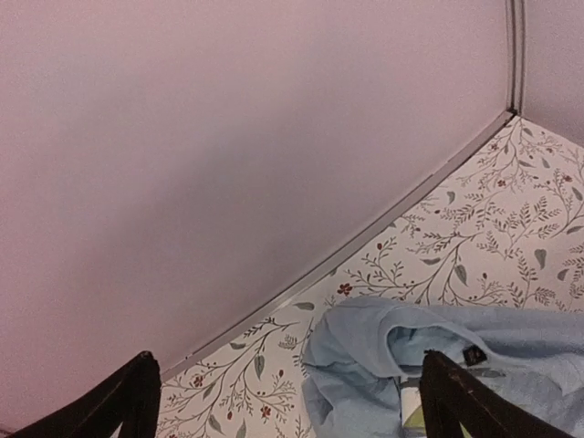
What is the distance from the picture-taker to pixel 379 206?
0.45 metres

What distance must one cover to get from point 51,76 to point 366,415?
0.44 metres

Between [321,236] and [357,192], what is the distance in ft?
0.26

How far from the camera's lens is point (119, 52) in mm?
199

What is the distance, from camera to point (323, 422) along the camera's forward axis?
292 mm

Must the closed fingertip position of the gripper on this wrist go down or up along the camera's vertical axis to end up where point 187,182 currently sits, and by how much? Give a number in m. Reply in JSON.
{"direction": "up", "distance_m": 0.084}

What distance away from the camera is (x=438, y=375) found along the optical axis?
0.08m

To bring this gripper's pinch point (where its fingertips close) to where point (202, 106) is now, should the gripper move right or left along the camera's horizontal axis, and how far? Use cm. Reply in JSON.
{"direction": "left", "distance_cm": 7.8}

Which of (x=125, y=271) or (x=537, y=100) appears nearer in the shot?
(x=125, y=271)

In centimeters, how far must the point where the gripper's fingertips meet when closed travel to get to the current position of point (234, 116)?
24.0

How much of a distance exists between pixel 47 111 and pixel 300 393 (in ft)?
1.26

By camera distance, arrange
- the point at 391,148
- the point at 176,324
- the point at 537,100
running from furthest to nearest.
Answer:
the point at 537,100 > the point at 391,148 > the point at 176,324

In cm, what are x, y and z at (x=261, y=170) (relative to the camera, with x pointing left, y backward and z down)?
(2.9, -32.3, -4.7)

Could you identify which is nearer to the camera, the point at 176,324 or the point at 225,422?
the point at 225,422

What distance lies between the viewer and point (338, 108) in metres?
0.33

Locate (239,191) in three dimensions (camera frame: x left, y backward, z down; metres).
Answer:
(0.052, -0.323, -0.025)

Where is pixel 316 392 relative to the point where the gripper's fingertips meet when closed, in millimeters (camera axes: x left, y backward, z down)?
(-31, -225, 153)

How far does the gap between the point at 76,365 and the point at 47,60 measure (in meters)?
0.37

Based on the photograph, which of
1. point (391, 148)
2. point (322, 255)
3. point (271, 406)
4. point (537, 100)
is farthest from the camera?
point (537, 100)

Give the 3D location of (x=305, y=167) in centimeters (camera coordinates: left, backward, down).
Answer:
(-1.8, -34.9, -5.4)

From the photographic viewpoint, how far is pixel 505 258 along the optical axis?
33.5 cm

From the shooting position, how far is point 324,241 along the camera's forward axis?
1.411 ft

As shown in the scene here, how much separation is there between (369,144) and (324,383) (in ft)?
0.97

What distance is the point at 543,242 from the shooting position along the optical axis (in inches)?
12.74

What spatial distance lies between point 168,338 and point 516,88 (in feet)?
2.54

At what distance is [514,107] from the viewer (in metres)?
0.52
